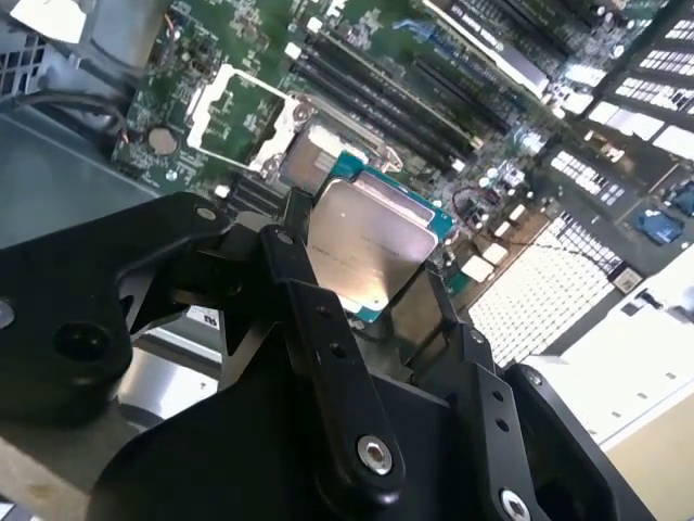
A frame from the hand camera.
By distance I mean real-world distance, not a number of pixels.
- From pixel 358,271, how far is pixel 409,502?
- Around 8.9 cm.
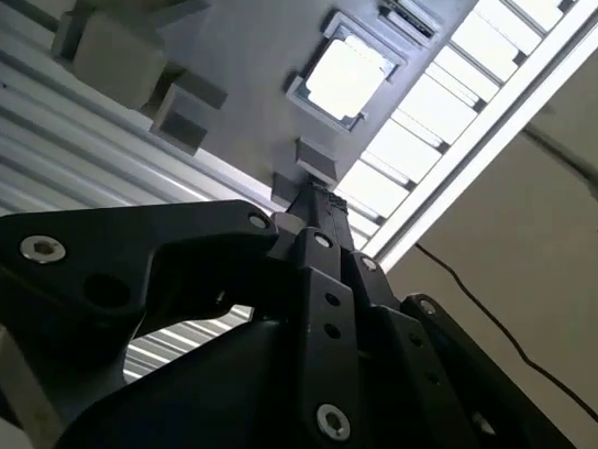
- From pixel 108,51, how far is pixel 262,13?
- Around 14.6 cm.
